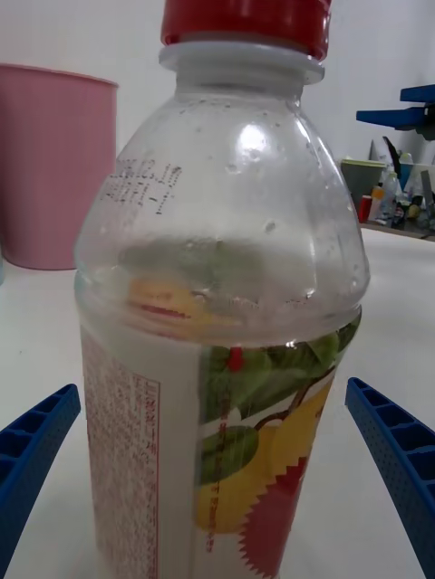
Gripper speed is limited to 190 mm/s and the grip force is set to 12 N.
State how much farther from the camera the spot at column 381, row 563 is than the spot at column 134, row 261. (in cm) Roughly is fine. Return JSON.
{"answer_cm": 10}
10 cm: is the spot at column 271, row 430 farther than that from the camera? Return JSON.
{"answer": false}
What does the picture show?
A clear plastic bottle with a red cap and a fruit label stands on a white table between blue gripper fingers, with a pink container and some clutter behind it.
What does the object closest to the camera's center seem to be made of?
Clear plastic
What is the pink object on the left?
A pink bin or bucket
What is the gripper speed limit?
190 mm/s
In this picture, how far from the camera is the bottle at column 218, row 317, in cm? Roughly is fine. Return JSON.
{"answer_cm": 6}
